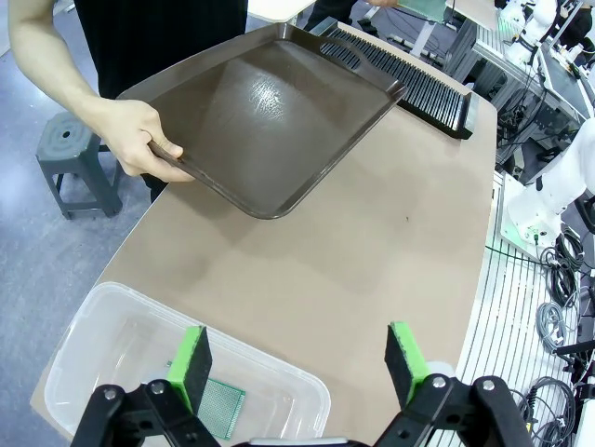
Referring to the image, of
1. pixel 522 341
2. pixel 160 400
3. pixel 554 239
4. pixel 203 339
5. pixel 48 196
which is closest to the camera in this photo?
pixel 160 400

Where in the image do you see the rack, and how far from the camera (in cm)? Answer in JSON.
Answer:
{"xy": [418, 84], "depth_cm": 78.1}

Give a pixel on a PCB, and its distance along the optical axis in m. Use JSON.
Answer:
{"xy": [216, 411], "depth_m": 0.410}

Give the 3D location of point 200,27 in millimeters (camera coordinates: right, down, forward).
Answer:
(-174, -356, 508)

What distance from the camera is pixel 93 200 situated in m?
1.38

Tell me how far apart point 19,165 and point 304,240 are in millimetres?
1799

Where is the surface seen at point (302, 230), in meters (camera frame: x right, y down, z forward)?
(0.008, 0.005, 0.560)

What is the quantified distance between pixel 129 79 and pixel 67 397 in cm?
53.3

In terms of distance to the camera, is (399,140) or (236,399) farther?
(399,140)

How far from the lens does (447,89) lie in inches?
31.60

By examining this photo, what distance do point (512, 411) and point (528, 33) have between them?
1.93 meters

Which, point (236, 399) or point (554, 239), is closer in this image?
point (236, 399)

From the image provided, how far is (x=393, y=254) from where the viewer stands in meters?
0.57

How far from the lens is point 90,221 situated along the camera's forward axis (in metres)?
1.35

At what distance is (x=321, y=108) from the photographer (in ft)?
1.59

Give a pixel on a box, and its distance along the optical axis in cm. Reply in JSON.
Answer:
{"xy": [279, 391], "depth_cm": 44.2}

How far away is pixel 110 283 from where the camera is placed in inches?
14.45

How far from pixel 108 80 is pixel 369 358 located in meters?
0.67

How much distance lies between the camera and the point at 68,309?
116.9 centimetres

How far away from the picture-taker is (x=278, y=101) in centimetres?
48.3
